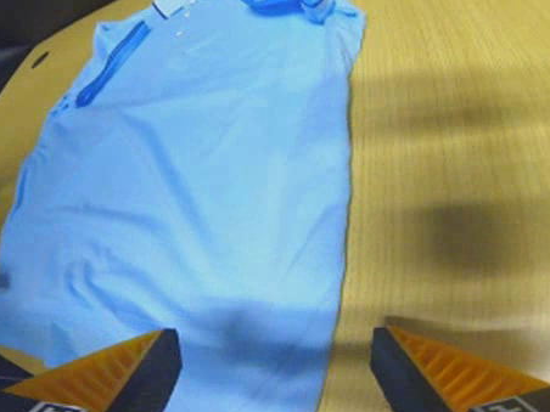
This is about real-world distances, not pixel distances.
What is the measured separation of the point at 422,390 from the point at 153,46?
44.2 centimetres

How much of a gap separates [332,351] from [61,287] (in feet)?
0.771

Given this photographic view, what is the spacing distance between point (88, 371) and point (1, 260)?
36.2 centimetres

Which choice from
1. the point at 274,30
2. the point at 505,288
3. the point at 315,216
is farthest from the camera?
the point at 274,30

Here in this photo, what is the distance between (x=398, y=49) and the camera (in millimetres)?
254

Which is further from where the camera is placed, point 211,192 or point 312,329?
point 211,192

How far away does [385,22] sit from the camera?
0.887 ft

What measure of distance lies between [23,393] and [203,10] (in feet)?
1.434

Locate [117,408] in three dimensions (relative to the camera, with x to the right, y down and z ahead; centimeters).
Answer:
(-4.1, 6.2, 8.5)

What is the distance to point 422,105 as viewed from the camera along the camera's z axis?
0.753 feet

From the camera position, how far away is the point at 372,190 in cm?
22.3

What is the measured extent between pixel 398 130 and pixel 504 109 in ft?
0.233

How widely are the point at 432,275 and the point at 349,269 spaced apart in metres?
0.046

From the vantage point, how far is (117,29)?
47.0 cm

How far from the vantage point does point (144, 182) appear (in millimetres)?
297

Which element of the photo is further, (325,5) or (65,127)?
(65,127)

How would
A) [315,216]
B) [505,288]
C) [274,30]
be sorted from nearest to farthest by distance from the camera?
[505,288] → [315,216] → [274,30]

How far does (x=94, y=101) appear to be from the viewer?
15.73 inches

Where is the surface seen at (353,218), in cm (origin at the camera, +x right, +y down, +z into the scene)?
(4.5, 0.8, 22.1)

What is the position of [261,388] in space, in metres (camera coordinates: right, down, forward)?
(-0.007, 0.115, 0.194)

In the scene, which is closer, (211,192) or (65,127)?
(211,192)

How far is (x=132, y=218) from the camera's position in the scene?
28.7cm

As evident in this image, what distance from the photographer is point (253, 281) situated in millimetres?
226
